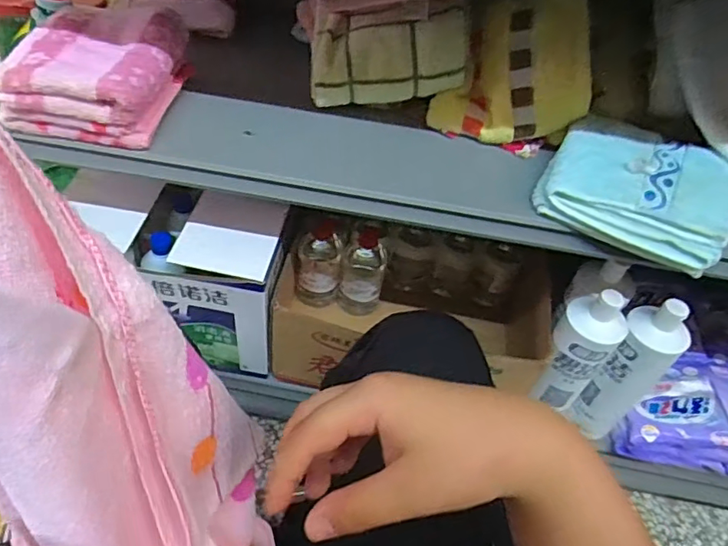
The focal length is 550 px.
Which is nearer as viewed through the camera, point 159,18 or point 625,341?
point 159,18

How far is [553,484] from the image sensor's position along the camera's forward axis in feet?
0.842

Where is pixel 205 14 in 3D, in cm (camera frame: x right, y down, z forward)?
(-22.4, -36.3, 77.6)

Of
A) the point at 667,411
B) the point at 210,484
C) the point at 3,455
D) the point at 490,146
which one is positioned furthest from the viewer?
the point at 667,411

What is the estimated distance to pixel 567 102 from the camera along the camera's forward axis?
629mm

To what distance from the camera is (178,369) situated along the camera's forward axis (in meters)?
0.285

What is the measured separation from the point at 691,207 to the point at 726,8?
0.206 meters

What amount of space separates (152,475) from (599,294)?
0.572m

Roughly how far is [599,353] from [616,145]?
0.252 m

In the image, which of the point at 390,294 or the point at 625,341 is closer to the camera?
the point at 625,341

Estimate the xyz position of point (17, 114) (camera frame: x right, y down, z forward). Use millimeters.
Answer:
(-376, -171, 581)

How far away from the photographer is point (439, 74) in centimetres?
65.8

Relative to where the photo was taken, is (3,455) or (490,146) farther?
(490,146)

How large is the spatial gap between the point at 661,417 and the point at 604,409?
99 millimetres

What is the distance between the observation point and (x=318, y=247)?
0.890m

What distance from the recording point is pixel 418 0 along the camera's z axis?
24.35 inches

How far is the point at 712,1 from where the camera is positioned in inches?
23.62

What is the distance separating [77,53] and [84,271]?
0.490m

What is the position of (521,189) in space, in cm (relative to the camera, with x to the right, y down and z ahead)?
(16.9, -9.0, 61.7)

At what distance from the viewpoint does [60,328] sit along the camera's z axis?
19.9 cm

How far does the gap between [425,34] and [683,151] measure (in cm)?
30.9

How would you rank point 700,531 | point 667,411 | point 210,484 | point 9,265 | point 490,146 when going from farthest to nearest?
point 700,531 → point 667,411 → point 490,146 → point 210,484 → point 9,265

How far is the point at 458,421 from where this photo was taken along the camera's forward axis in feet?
0.828
